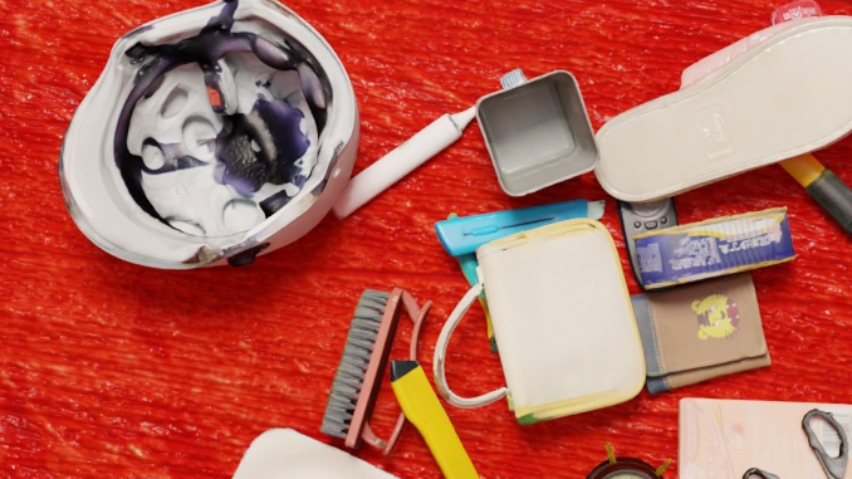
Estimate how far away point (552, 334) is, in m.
0.97
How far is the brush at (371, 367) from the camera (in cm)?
101.8
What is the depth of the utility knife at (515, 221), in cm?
104.9
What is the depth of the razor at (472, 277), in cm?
104.7
